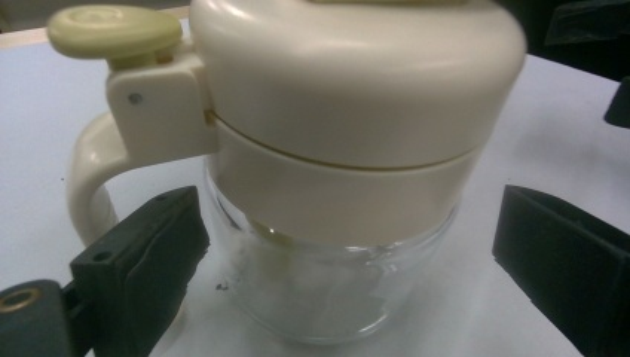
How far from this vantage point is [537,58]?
1.256ft

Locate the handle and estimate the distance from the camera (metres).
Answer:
(92, 179), 0.069 metres

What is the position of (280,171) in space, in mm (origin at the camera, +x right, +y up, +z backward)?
(-7, 1, -66)

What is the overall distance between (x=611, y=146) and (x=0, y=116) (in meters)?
0.447

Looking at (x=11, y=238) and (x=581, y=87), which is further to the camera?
(x=581, y=87)

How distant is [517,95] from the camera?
0.305 m

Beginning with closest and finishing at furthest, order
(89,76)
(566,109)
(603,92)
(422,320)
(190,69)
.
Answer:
(190,69), (422,320), (89,76), (566,109), (603,92)

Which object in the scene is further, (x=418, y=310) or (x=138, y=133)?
(x=418, y=310)

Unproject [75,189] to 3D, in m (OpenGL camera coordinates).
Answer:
(-0.053, -0.002, -0.071)

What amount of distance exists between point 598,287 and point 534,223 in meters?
0.017

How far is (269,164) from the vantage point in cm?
6.6

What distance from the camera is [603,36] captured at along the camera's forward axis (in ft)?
0.671

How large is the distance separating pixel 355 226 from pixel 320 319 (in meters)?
0.065

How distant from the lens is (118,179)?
182mm

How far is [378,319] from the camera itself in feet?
0.450

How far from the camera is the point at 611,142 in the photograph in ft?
0.860

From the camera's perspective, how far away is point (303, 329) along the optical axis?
0.415 feet

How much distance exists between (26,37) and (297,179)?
435 mm
